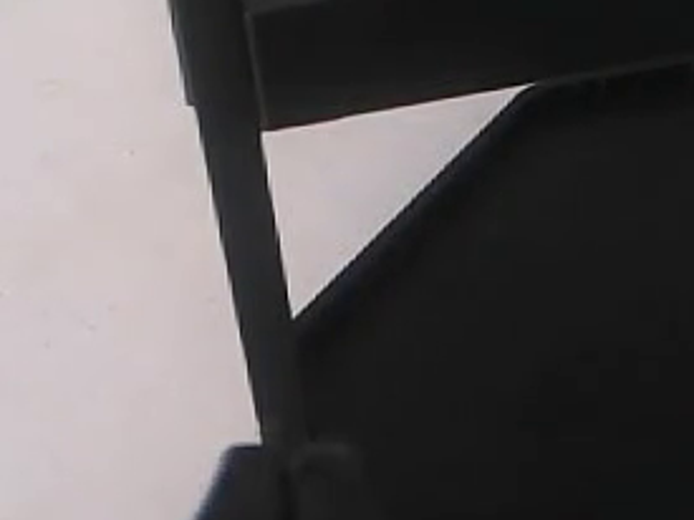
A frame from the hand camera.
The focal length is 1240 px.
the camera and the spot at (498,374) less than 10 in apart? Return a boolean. False
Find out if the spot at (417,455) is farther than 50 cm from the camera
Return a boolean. False
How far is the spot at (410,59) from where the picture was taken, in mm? Estimated at 201 mm.
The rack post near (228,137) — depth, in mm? 200 mm, roughly.
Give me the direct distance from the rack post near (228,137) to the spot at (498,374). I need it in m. I get 0.179 m.
